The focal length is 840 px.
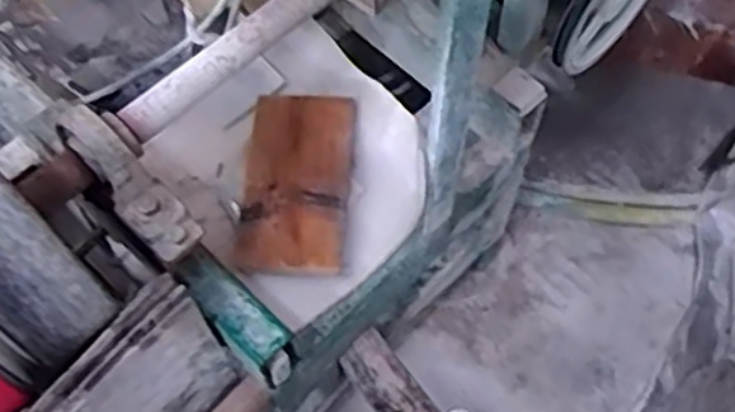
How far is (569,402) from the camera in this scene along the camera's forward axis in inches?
50.34

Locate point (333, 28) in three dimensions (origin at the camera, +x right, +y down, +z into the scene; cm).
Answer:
(-4.4, -23.7, 114.3)

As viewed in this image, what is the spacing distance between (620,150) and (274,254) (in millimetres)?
782

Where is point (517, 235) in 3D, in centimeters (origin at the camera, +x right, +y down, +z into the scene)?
(25.0, 4.9, 139.2)

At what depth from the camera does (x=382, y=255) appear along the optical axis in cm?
98.7

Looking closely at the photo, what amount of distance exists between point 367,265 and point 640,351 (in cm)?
57.5

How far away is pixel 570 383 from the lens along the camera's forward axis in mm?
1290

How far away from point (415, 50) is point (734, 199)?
0.654m

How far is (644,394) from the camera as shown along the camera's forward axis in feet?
4.193

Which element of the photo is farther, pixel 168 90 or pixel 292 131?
pixel 292 131

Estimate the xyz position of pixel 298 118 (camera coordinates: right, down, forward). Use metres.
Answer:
(-0.080, -0.104, 1.019)

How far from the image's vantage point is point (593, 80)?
1.538 meters

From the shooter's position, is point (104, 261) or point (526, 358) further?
point (526, 358)

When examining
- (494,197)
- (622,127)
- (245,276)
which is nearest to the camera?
(245,276)

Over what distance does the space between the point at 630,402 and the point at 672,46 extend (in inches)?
25.18

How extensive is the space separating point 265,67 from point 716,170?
82.9 centimetres

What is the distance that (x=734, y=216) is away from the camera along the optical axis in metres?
1.345

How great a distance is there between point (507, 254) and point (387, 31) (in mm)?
500

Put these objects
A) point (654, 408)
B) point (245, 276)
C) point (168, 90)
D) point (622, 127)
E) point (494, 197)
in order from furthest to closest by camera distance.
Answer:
point (622, 127)
point (654, 408)
point (494, 197)
point (245, 276)
point (168, 90)

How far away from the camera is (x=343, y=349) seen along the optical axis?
3.420 ft

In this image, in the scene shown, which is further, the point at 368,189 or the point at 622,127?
the point at 622,127

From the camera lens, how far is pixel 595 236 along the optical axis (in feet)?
4.597

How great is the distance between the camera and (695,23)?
4.563 ft
